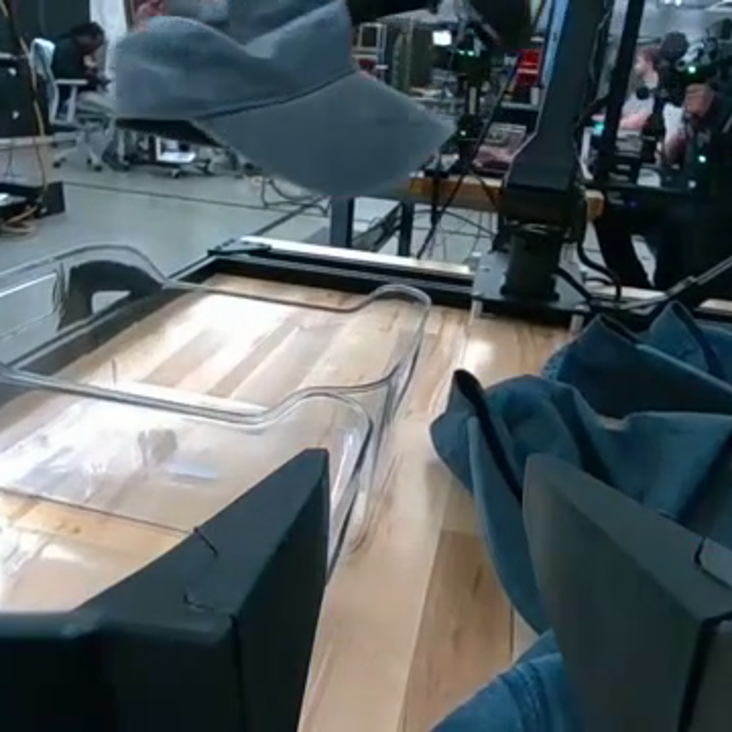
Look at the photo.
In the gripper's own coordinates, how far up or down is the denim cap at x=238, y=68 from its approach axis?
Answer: Up by 91 mm
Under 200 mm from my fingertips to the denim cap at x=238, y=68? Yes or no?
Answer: No
